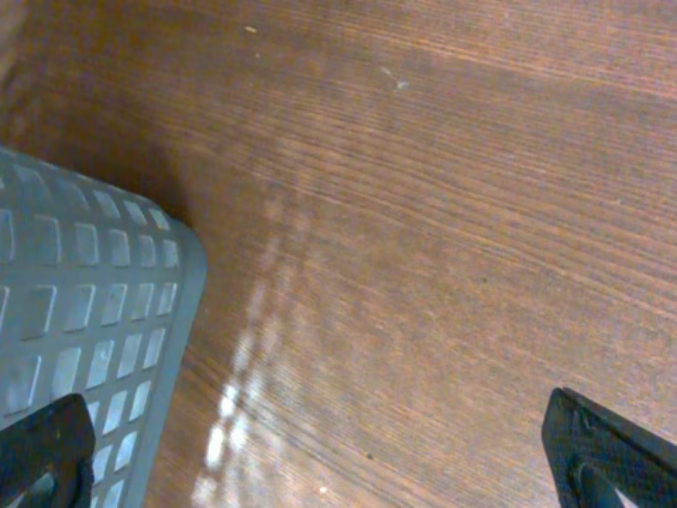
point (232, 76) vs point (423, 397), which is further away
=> point (232, 76)
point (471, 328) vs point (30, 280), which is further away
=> point (471, 328)
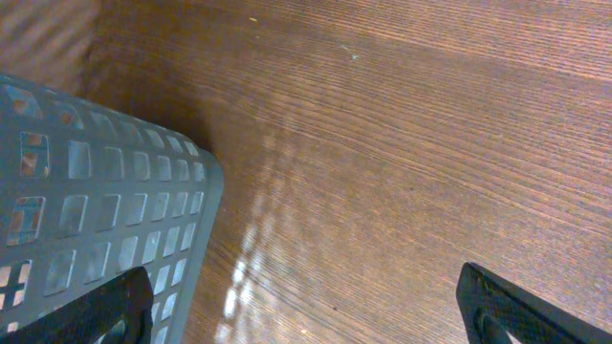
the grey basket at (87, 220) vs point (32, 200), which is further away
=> the grey basket at (87, 220)
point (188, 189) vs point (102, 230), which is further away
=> point (188, 189)
